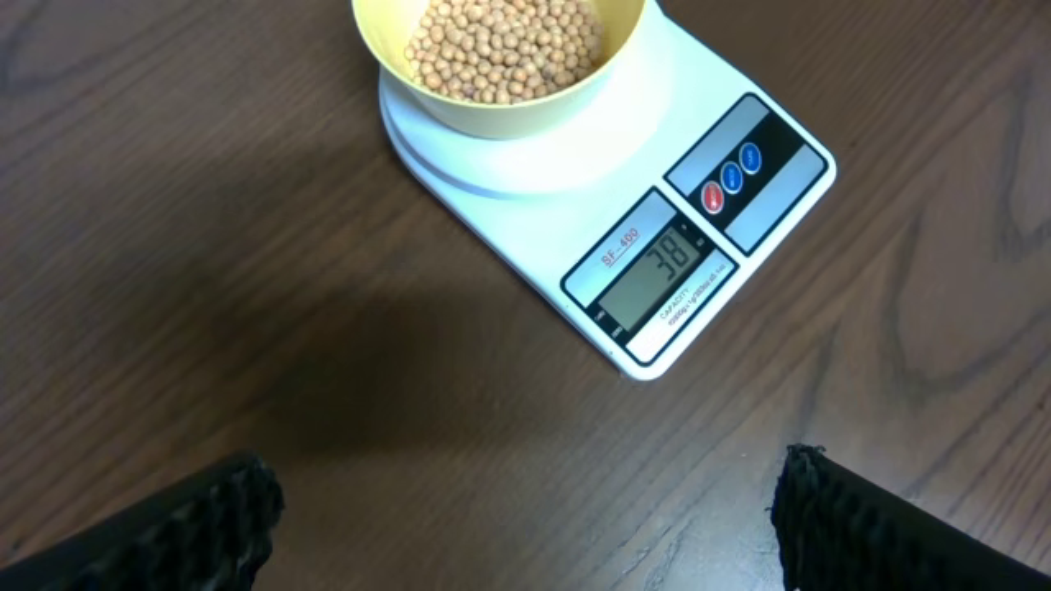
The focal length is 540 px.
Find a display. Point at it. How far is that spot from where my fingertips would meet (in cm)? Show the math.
Where the fingertips would meet: pixel (526, 485), depth ≈ 9.5 cm
Display: pixel (662, 268), depth ≈ 24.6 cm
Ahead = object depth − fingertip depth = 24.6 − 9.5 = 15.1 cm
Right of the fingertips ≈ 6.1 cm
Down from the fingertips ≈ -4.7 cm
Distance = √(ahead² + right² + down²) = √(15.1² + 6.1² + (-4.7)²) = 17.0 cm
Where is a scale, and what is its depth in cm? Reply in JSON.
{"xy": [636, 206], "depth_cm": 25.2}
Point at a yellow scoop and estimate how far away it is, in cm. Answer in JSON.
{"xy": [560, 105], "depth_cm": 20.5}
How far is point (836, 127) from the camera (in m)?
0.287
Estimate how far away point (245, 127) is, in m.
0.286
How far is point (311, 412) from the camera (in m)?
0.243
